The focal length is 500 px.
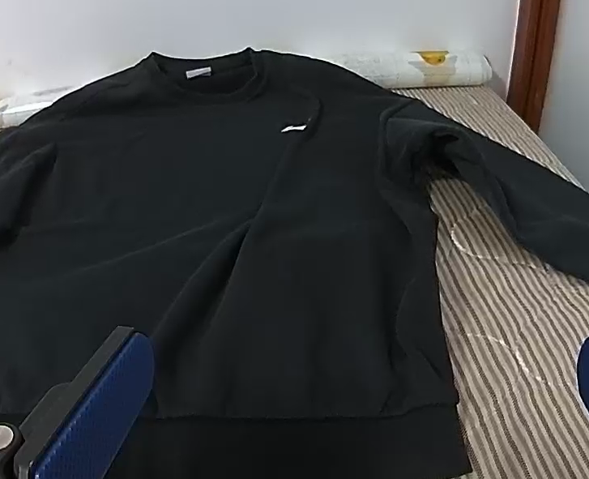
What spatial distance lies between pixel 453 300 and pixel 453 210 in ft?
0.403

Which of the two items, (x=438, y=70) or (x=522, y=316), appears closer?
(x=522, y=316)

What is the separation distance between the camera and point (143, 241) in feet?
1.440

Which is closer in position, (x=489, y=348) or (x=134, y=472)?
(x=134, y=472)

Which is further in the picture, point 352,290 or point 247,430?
point 352,290

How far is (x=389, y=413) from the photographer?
0.956 ft

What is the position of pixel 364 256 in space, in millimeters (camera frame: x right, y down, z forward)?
(56, 14, 393)

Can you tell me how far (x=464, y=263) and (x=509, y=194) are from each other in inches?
2.98

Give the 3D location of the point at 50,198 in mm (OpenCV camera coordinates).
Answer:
(-264, -38, 489)

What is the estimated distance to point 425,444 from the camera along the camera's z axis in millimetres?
281

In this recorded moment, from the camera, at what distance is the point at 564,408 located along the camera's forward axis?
30.3cm

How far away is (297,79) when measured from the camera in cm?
64.1

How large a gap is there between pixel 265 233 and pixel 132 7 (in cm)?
42.9

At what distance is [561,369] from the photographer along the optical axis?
0.328 m

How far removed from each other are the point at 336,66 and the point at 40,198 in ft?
1.331

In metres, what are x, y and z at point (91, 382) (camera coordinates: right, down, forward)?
(-0.041, 0.029, 0.090)

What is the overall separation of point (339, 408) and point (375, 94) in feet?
1.458

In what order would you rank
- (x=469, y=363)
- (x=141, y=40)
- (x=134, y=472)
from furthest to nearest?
1. (x=141, y=40)
2. (x=469, y=363)
3. (x=134, y=472)

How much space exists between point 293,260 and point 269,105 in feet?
0.983

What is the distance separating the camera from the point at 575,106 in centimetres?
59.4

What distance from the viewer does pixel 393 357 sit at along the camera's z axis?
31.8cm

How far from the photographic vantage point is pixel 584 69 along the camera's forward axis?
1.816ft

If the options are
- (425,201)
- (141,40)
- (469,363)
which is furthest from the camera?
(141,40)
